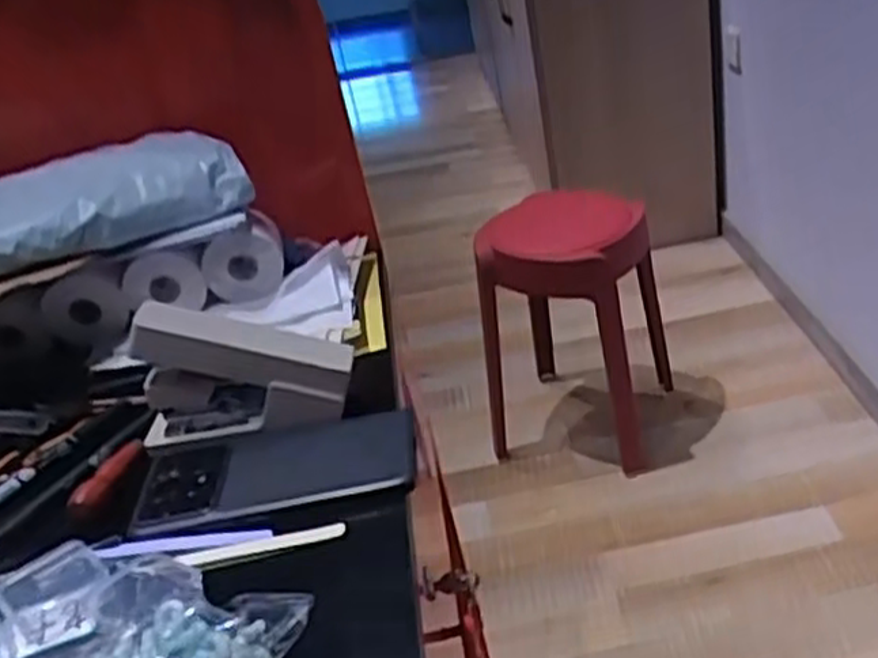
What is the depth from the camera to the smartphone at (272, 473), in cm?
54.8
